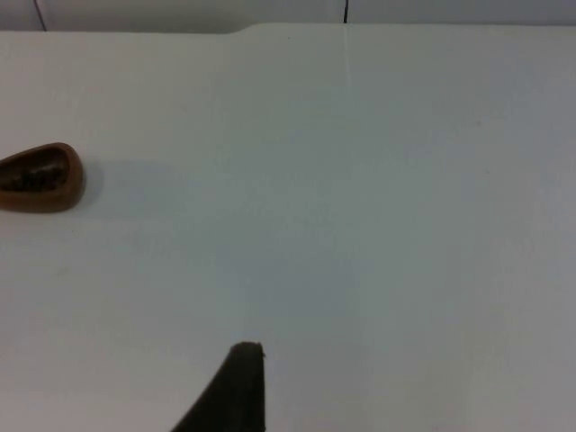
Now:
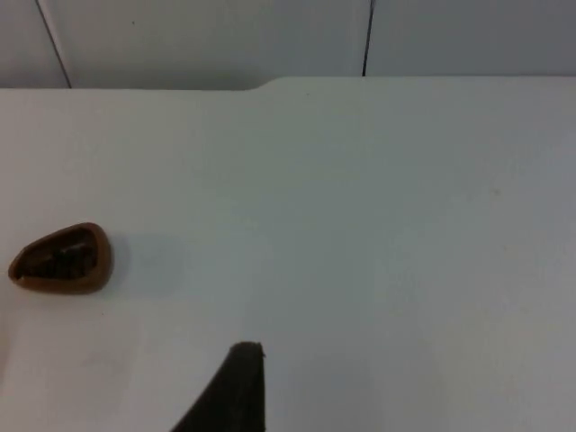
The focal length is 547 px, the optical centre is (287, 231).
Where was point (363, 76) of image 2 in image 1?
[345, 22]
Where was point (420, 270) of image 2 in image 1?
[404, 192]
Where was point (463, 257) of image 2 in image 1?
[448, 180]
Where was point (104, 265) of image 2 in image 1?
[76, 182]
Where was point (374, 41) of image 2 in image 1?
out of view
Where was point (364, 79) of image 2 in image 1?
[347, 26]
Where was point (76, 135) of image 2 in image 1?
[51, 71]
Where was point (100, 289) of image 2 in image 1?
[70, 208]
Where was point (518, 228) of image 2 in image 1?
[503, 154]
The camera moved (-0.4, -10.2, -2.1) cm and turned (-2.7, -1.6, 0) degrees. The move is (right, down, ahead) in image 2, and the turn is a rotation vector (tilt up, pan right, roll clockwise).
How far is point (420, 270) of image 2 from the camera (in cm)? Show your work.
Same point in image 1: (404, 192)
Lens distortion: small
Without the rotation = (404, 192) rotated by (2.7, 1.6, 0) degrees = (421, 166)
Parallax in y = 166 - 270 = -104 px
Pixels from centre = 166 - 231 = -65 px
Depth = (focal length · move down - pixels from centre · move ahead) / parallax = (547 · (-10.2) - (-65) · (-2.1)) / (-104) = (-5579.4 - 136.5) / (-104) = -5715.9 / (-104) = 55.0 cm
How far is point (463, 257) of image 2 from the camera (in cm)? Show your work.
Same point in image 1: (448, 180)
Lens distortion: small
Without the rotation = (448, 180) rotated by (2.7, 1.6, 0) degrees = (466, 153)
Parallax in y = 153 - 257 = -104 px
Pixels from centre = 153 - 231 = -78 px
Depth = (focal length · move down - pixels from centre · move ahead) / parallax = (547 · (-10.2) - (-78) · (-2.1)) / (-104) = (-5579.4 - 163.8) / (-104) = -5743.2 / (-104) = 55.2 cm
